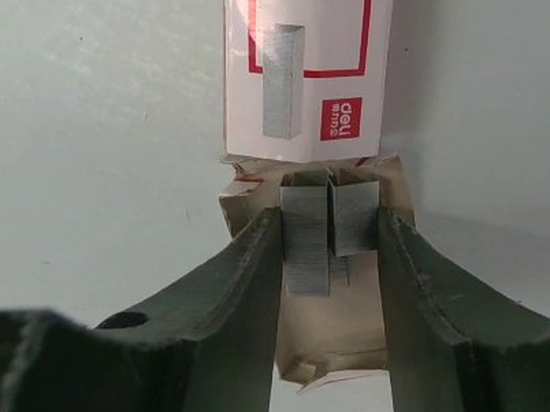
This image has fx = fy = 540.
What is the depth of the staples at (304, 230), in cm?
15.6
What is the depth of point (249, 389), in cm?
8.4
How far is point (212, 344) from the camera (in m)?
0.062
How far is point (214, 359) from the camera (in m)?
0.061
